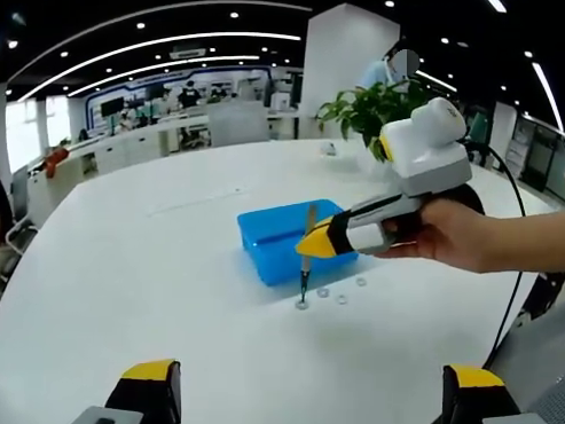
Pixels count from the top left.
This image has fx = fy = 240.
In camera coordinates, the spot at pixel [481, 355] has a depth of 18 cm.
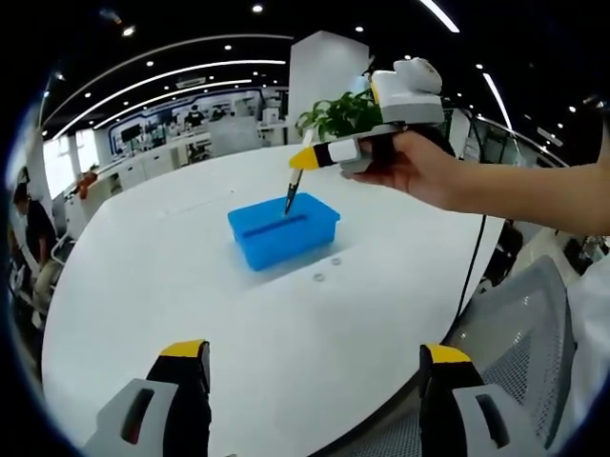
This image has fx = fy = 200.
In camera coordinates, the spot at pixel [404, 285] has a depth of 29 cm.
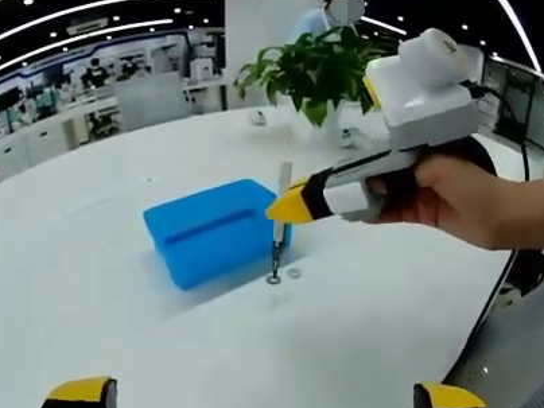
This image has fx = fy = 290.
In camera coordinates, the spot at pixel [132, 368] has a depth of 21 cm.
